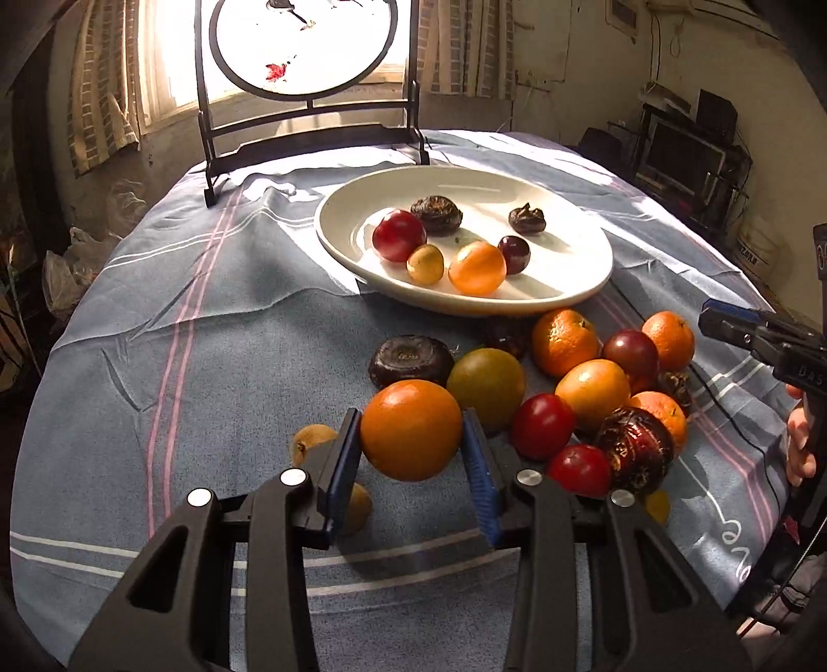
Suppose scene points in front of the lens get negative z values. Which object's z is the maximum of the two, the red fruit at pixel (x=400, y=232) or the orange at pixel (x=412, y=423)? the orange
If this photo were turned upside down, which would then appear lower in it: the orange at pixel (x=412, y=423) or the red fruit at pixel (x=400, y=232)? the red fruit
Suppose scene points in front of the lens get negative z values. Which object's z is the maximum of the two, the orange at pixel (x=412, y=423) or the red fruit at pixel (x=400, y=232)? the orange
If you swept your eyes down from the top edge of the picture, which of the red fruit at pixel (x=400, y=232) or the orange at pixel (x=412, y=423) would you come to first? the red fruit
